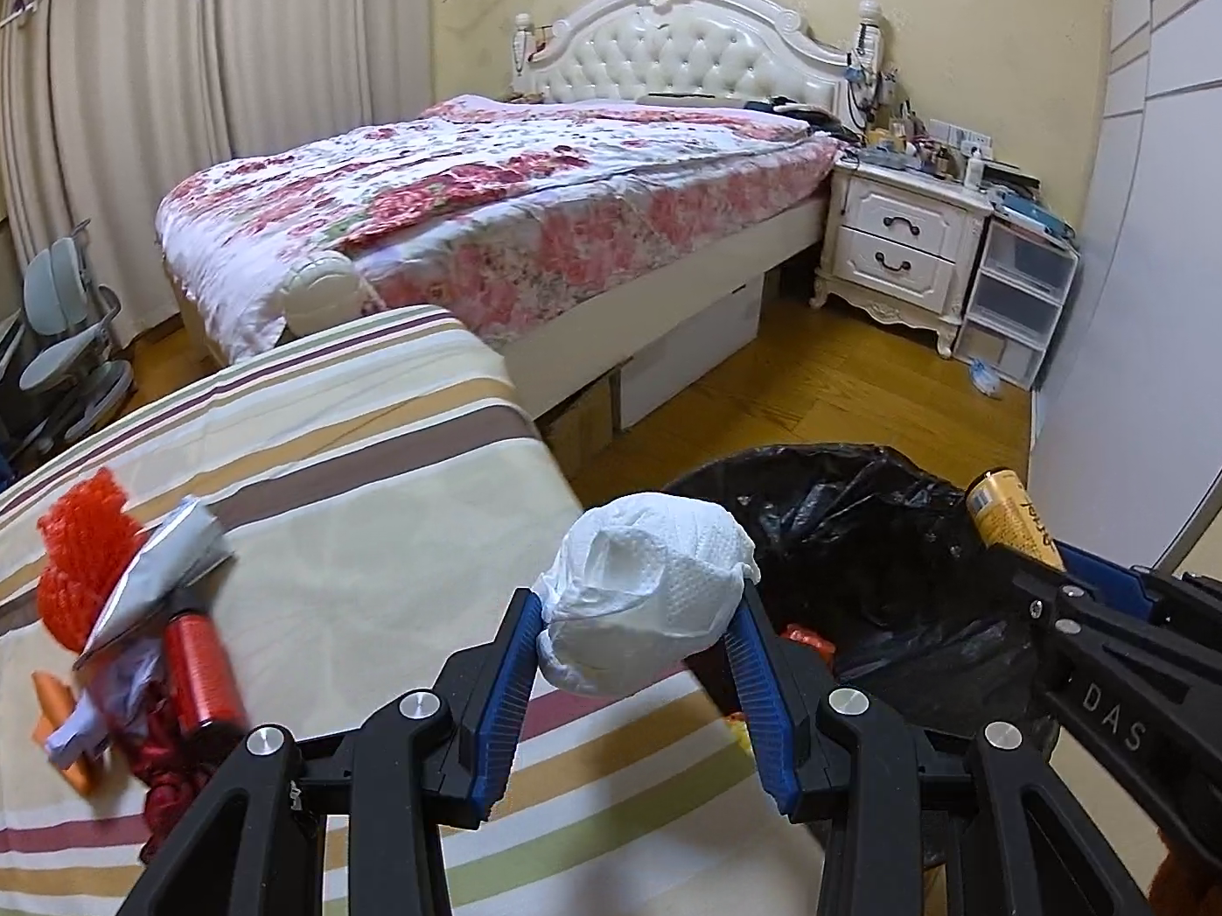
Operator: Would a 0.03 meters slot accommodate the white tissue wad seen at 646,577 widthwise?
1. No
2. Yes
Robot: 1.
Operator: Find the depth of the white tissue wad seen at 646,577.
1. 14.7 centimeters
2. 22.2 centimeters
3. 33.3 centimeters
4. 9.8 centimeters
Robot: 4.
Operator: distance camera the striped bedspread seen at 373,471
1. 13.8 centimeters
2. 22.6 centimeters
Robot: 2.
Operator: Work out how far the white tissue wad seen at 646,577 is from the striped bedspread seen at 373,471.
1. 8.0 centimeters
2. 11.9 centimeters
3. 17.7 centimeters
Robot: 3.
